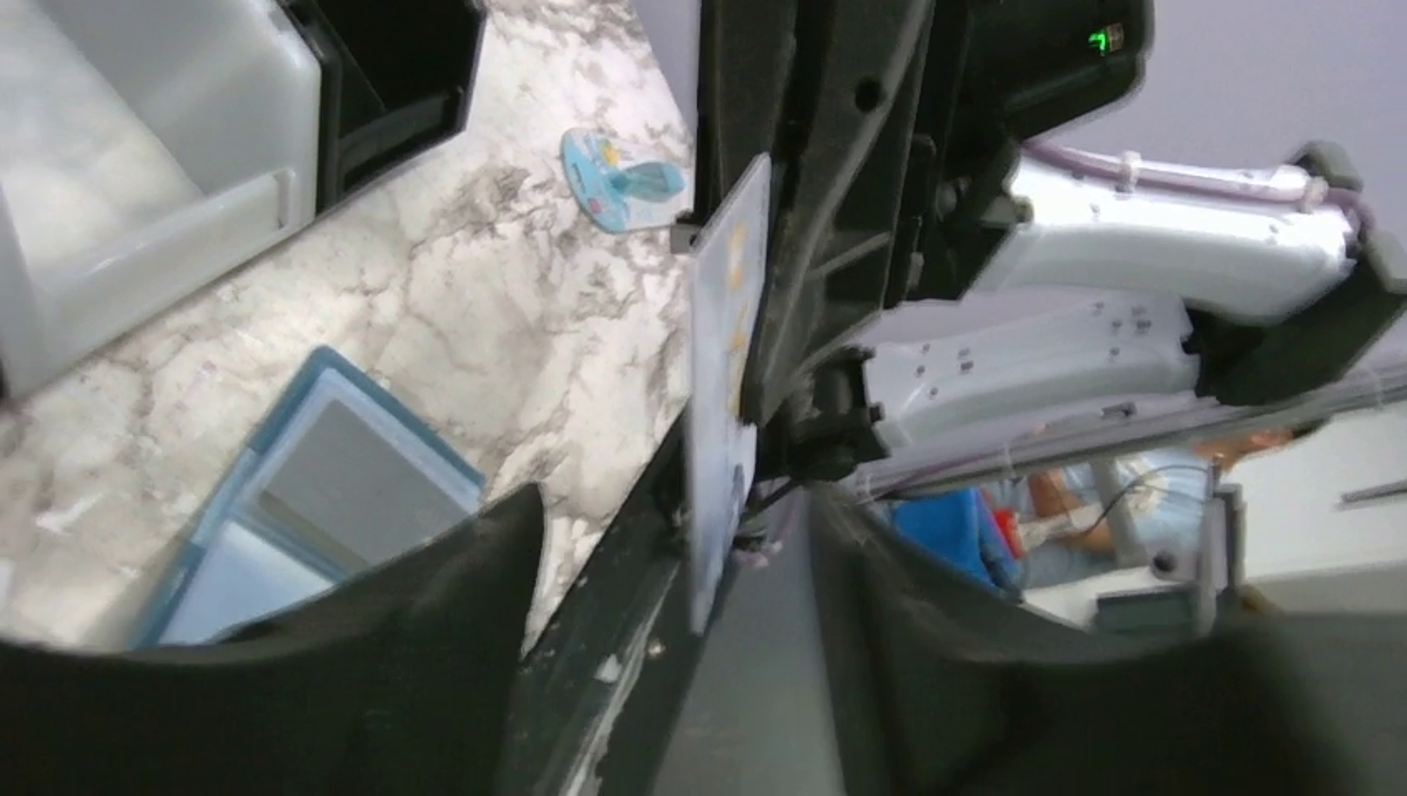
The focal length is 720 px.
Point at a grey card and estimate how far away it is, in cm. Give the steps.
Pixel: (354, 496)
Edges: (318, 551), (402, 455)
Apparent size = sqrt((402 - 318)^2 + (551 - 455)^2) = 128 px
Physical size: about 5.3 cm
Depth = focal length * physical size / apparent size = 720 * 5.3 / 128 = 29.8 cm
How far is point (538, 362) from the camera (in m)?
0.431
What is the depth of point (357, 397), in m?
0.304
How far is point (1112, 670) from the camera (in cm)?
4.3
